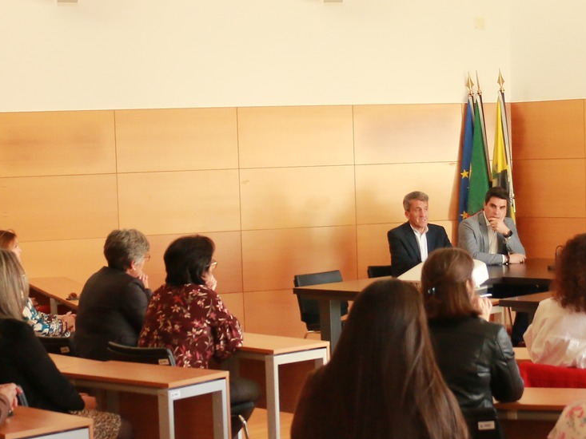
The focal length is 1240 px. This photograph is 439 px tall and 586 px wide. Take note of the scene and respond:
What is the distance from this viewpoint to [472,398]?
14.1ft

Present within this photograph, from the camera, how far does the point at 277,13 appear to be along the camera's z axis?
10.5 meters

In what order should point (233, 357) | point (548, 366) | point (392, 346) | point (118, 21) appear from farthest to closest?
1. point (118, 21)
2. point (233, 357)
3. point (548, 366)
4. point (392, 346)

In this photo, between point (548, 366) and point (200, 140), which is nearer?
point (548, 366)

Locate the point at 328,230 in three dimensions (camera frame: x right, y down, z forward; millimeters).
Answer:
(308, 95, 10773)

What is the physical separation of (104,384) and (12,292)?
73cm

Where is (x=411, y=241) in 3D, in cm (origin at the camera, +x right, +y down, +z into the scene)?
(94, 17, 981)

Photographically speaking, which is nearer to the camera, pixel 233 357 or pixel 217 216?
pixel 233 357

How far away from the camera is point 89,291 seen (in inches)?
253

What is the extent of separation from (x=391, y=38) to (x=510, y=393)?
22.4 feet

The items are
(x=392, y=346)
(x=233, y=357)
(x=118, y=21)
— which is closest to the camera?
(x=392, y=346)

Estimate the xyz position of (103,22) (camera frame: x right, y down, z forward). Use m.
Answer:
(-1.51, -1.57, 10.07)

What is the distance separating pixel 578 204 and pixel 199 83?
356 cm

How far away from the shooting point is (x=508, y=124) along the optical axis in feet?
37.2

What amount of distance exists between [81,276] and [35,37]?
6.30 feet

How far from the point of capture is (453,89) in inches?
439

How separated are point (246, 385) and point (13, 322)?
5.29 ft

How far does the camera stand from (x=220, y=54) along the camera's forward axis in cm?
1041

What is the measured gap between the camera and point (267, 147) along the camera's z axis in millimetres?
10546

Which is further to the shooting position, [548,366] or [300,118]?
[300,118]

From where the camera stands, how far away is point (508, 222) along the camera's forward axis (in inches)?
405

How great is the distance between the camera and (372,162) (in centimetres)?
1089

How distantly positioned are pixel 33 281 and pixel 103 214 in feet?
2.79
